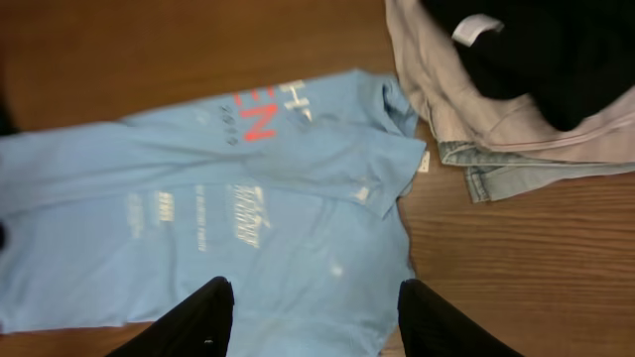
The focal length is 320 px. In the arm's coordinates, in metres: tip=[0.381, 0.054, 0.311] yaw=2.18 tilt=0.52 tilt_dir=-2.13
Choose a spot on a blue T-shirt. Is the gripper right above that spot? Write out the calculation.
Blue T-shirt: at (239, 186)
Where the gripper would land: (372, 217)
Offset right in the image: about -0.186 m
Offset up in the image: about 0.039 m
Image right, in the arm's axes = (cos(yaw), sin(yaw)) = (cos(2.18), sin(2.18)) = (-0.572, 0.820)
Image up, in the arm's axes = (-sin(yaw), cos(yaw)) = (-0.820, -0.572)
Move = offset right * image right + offset up * image up = -0.186 * (-0.572, 0.820) + 0.039 * (-0.820, -0.572) = (0.074, -0.175) m
Target = tip + move = (0.381, 0.054) + (0.074, -0.175) = (0.455, -0.121) m
Distance to move = sqrt(0.074^2 + (-0.175)^2) = 0.190 m
Lined up (within 0.02 m)? 0.190 >= 0.02, so no
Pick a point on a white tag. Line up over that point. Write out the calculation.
White tag: at (477, 24)
Where the gripper would land: (372, 217)
Offset right in the image: about 0.100 m
Offset up in the image: about 0.182 m
Image right, in the arm's axes = (cos(yaw), sin(yaw)) = (cos(2.18), sin(2.18)) = (-0.572, 0.820)
Image up, in the arm's axes = (-sin(yaw), cos(yaw)) = (-0.820, -0.572)
Move = offset right * image right + offset up * image up = 0.100 * (-0.572, 0.820) + 0.182 * (-0.820, -0.572) = (-0.206, -0.022) m
Target = tip + move = (0.381, 0.054) + (-0.206, -0.022) = (0.175, 0.032) m
Distance to move = sqrt((-0.206)^2 + (-0.022)^2) = 0.207 m
Lined up already (within 0.02 m)? 0.207 >= 0.02, so no
